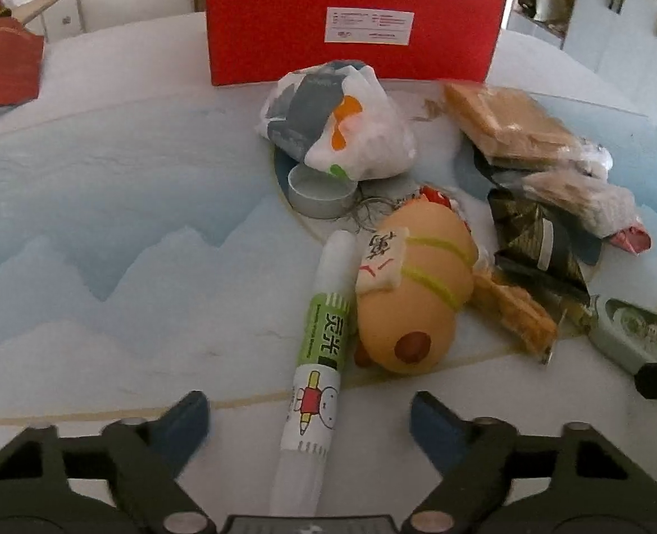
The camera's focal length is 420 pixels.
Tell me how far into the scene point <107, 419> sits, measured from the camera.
14.8 centimeters.
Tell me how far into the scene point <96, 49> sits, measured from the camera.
43.8 centimeters.
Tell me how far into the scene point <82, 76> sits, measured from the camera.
37.8 centimeters.
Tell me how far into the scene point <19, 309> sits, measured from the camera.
17.9 centimeters.
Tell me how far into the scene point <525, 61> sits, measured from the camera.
49.2 centimeters.
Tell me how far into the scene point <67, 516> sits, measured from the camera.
5.0 centimeters.
